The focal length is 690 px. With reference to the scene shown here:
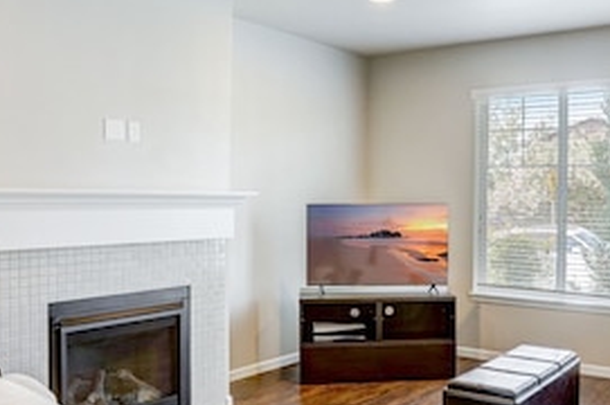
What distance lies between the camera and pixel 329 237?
17.8 feet

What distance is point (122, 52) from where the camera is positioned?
13.2ft

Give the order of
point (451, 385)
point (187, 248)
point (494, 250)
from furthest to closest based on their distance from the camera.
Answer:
point (494, 250)
point (187, 248)
point (451, 385)

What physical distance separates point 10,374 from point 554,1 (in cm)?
384

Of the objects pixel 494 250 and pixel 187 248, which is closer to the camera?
pixel 187 248

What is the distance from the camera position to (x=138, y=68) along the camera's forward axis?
13.4ft

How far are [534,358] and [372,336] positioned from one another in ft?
5.31

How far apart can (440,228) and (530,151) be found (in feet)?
3.24

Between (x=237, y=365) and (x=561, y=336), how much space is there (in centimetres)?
251

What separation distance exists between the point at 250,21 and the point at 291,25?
12.5 inches

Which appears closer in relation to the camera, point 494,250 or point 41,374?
point 41,374

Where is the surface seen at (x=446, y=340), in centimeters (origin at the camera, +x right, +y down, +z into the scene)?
(109, 106, 516)

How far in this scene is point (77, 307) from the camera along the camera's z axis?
12.7ft

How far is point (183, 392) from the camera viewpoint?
14.2 ft

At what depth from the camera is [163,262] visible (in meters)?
4.25

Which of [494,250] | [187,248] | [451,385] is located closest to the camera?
[451,385]

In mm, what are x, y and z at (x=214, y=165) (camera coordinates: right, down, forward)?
(-545, -233, 4526)

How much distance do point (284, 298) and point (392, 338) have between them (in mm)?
941

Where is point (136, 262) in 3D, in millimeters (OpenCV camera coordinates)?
(-933, 343, 4111)

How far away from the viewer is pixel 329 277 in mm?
5419

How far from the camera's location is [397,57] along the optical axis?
624cm

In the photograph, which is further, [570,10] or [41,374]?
[570,10]

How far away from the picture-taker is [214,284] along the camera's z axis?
179 inches
